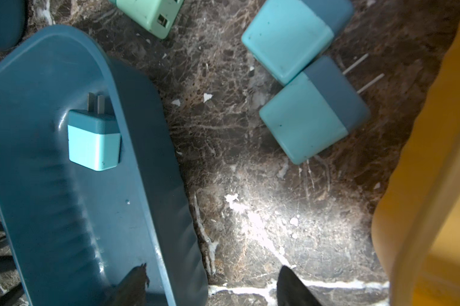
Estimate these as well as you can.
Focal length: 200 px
**Question:** Of the gripper's right or left sides in the wrist camera view, which one has the light blue plug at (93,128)?
**Answer:** left

**Question:** Viewing the camera frame correctly, on which side of the gripper is the light blue plug, left or right?
**Answer:** left

